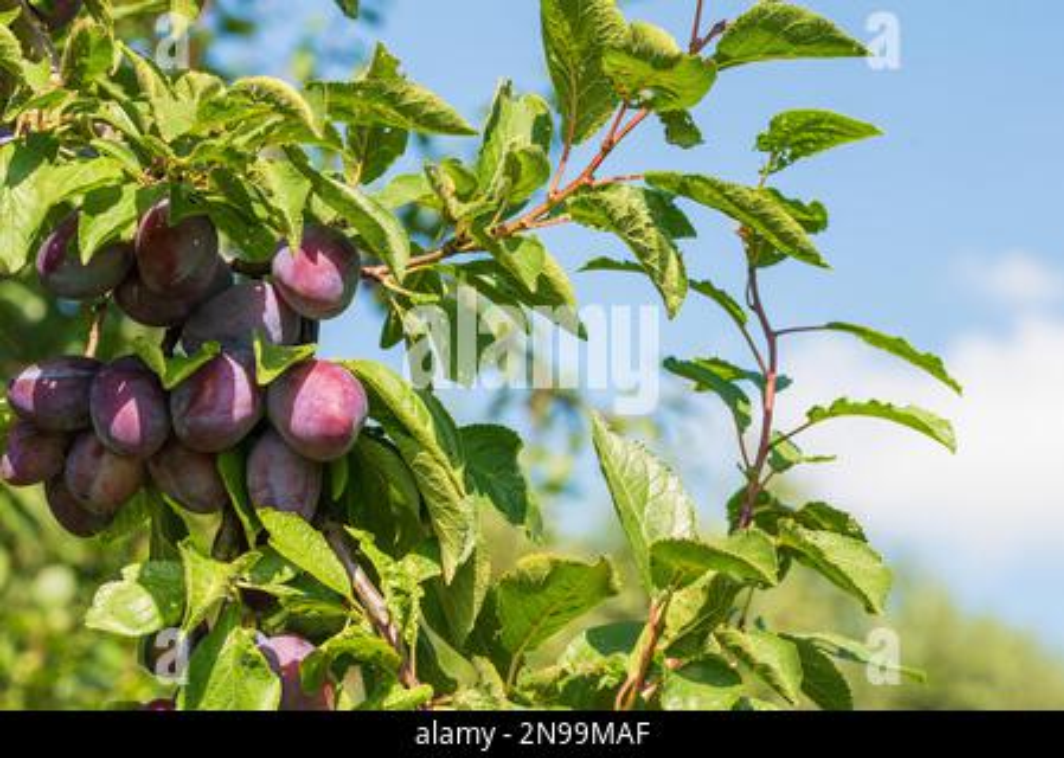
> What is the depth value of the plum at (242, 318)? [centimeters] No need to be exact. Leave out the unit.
90
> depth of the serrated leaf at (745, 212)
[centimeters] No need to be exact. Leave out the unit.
87
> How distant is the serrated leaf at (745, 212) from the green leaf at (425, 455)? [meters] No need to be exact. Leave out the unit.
0.15
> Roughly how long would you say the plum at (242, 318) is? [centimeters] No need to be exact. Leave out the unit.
4
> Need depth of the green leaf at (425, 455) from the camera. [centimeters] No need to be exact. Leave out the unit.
89
